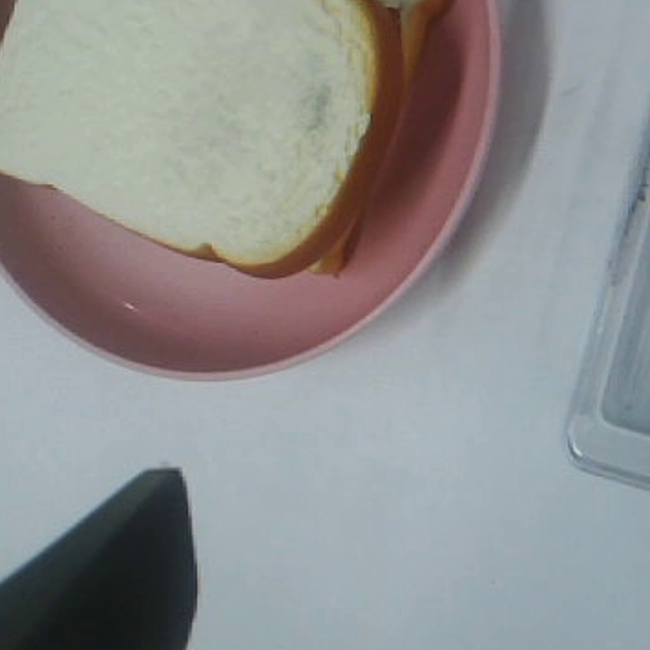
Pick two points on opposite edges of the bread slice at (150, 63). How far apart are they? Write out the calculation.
Actual span: about 12.7 cm
Endpoints: (13, 12), (382, 151)
Apparent span = sqrt((382 - 13)^2 + (151 - 12)^2) = 394 px
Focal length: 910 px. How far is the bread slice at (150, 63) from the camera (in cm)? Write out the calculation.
Distance from the camera = focal length * actual span / apparent span = 910 * 12.7 / 394 = 29.3 cm
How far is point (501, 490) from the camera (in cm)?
31.8
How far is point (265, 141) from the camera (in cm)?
27.3
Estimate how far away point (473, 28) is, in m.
0.29
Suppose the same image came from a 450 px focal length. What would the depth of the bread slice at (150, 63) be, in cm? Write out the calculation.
Distance from the camera = focal length * actual span / apparent span = 450 * 12.7 / 394 = 14.5 cm
